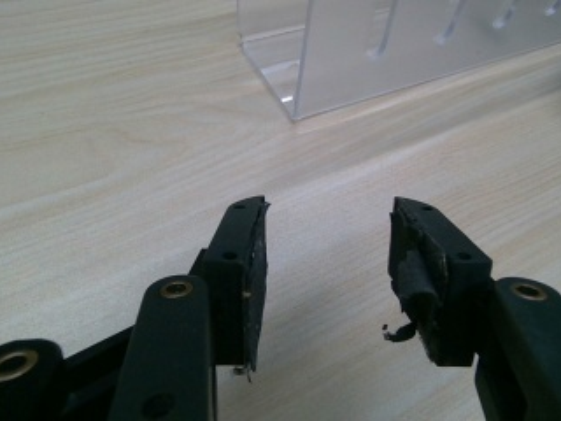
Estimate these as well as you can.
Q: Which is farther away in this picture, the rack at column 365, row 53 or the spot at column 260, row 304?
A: The rack at column 365, row 53.
